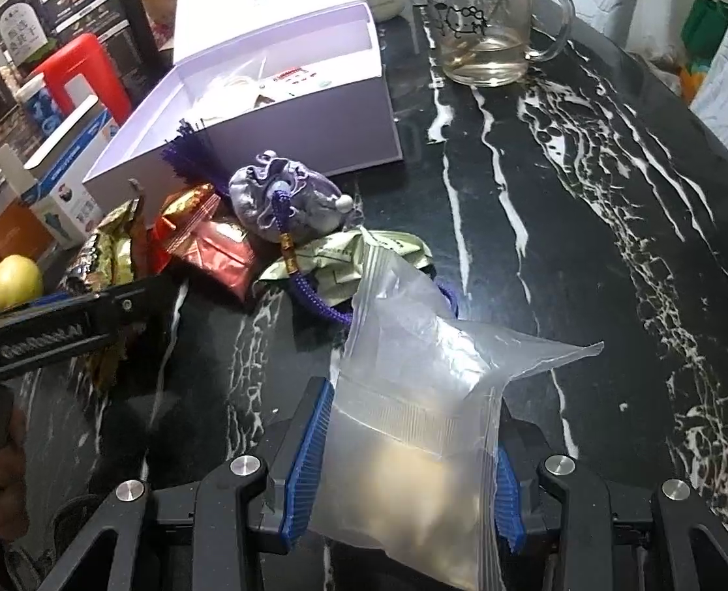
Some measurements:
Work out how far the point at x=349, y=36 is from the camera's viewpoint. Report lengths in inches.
14.0 inches or so.

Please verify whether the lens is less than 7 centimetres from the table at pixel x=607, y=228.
no

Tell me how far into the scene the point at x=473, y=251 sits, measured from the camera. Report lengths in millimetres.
The camera is 184 millimetres from the point at x=473, y=251.

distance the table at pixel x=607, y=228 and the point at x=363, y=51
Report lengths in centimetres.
It's about 32.3 centimetres.

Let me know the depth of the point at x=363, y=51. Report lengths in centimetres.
Estimated at 36.8 centimetres.

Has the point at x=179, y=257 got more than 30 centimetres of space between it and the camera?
no

